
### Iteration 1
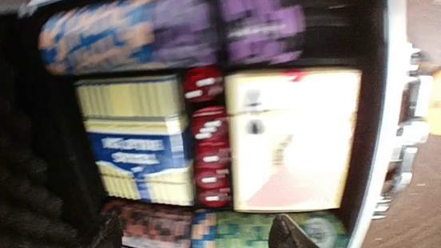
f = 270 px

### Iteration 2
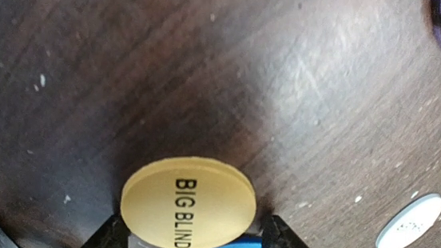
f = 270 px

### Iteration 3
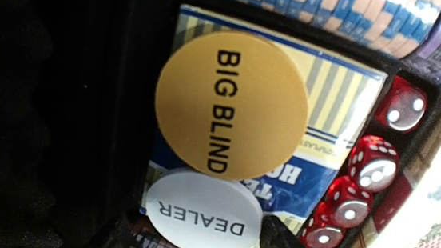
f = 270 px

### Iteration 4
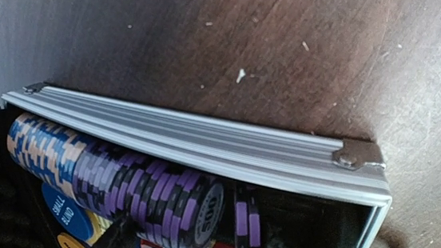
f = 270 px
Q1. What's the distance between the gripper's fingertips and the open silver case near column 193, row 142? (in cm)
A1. approximately 3.5 centimeters

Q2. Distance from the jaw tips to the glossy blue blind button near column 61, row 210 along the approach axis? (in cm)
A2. approximately 4.1 centimeters

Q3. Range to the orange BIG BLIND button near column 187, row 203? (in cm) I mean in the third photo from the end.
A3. approximately 8.2 centimeters

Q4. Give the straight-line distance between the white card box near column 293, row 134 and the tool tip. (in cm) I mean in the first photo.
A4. approximately 7.5 centimeters

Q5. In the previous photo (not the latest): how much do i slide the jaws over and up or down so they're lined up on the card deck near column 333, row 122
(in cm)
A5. 4.1 centimeters right, then 4.8 centimeters up

